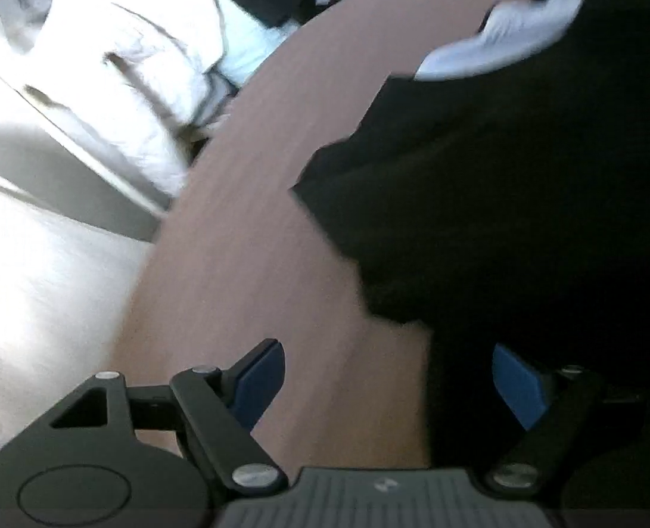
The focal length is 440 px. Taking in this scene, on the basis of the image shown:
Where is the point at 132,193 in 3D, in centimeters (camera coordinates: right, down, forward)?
(-44.0, -15.7, 93.9)

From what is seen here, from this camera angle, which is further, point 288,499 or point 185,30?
point 185,30

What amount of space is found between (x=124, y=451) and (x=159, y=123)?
3.281ft

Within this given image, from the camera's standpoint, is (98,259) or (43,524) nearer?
(43,524)

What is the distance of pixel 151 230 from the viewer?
973 millimetres

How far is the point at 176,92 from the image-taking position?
38.93 inches

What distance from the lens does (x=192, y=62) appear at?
3.271ft

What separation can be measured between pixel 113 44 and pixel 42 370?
696 millimetres

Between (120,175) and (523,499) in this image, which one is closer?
(523,499)

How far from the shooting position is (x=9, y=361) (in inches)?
23.28

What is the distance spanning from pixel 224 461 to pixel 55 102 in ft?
3.309

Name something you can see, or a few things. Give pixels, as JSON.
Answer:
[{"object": "brown table", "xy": [271, 143]}, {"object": "black garment", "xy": [616, 172]}]

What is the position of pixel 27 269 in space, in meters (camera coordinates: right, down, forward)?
(-0.513, 0.008, 0.638)

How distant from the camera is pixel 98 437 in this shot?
0.240ft

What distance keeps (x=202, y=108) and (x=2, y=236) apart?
629mm

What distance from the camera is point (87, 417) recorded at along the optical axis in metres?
0.093

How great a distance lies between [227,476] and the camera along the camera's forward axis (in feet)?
0.220

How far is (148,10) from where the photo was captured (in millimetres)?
881
